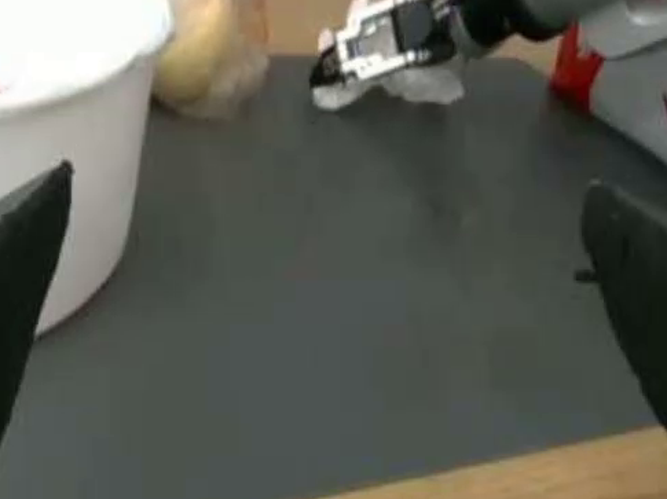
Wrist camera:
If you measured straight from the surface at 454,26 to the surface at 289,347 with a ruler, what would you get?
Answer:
approx. 24.3 cm
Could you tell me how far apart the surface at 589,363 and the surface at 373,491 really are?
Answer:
approx. 13.7 cm
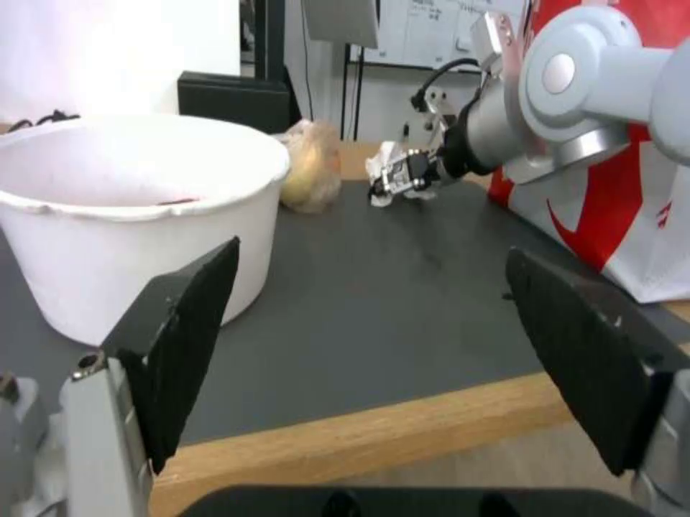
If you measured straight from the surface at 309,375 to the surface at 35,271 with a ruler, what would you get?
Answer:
approx. 18.5 cm
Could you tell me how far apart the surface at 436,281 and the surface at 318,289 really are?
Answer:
approx. 13.1 cm
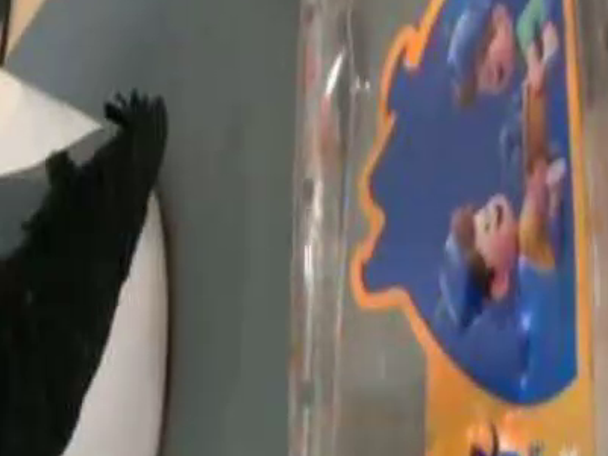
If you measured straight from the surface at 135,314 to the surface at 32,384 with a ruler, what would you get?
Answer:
approx. 19.8 cm
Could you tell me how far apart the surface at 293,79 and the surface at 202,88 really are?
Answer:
approx. 7.2 cm
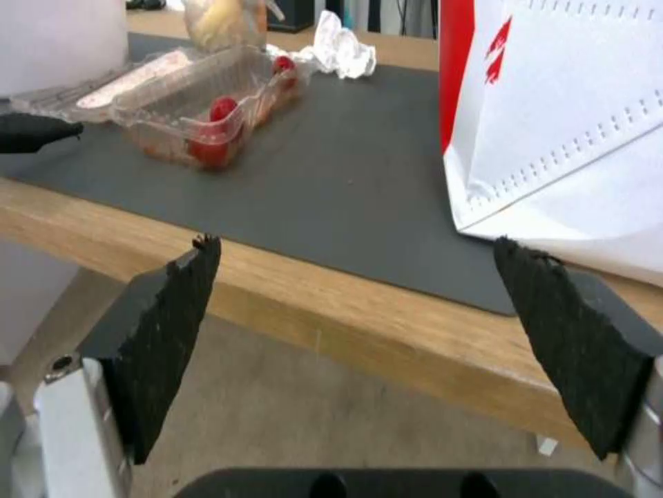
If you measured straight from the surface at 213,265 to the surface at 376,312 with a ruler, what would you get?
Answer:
approx. 8.2 cm
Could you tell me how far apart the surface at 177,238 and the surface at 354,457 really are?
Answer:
approx. 92.6 cm
